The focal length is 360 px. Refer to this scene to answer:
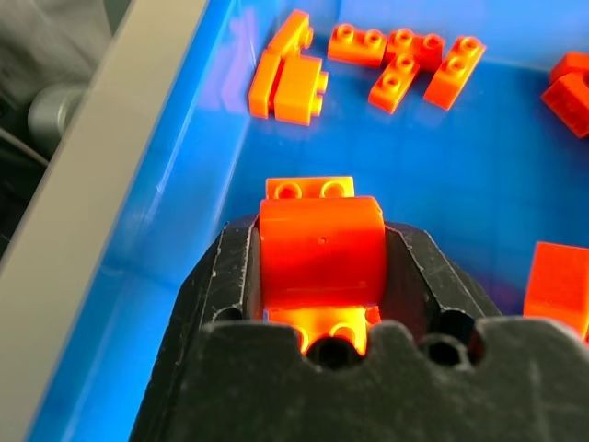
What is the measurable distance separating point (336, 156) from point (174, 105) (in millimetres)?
86

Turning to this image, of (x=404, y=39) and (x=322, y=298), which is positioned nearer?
(x=322, y=298)

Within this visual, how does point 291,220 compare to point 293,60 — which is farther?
point 293,60

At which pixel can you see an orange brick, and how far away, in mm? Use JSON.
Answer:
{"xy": [321, 249], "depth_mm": 90}

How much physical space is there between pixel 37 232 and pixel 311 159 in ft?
0.446

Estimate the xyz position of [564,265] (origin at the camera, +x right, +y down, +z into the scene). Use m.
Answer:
(0.092, 0.015, 0.121)

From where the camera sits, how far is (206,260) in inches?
3.16

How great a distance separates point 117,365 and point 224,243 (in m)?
0.053

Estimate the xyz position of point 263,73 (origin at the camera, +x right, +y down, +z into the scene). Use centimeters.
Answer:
(-1.3, -7.2, 17.7)

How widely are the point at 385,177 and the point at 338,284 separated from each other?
97 millimetres

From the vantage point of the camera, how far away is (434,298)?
2.55 inches

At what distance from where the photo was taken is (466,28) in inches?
7.48

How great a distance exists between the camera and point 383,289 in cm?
9.1

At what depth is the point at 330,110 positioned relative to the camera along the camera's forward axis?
0.187 meters

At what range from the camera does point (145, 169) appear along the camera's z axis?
10.6cm

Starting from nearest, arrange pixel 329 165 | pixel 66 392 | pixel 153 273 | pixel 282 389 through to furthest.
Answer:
pixel 282 389, pixel 66 392, pixel 153 273, pixel 329 165

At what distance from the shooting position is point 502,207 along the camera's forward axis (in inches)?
6.69

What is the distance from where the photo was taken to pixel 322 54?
0.659 ft
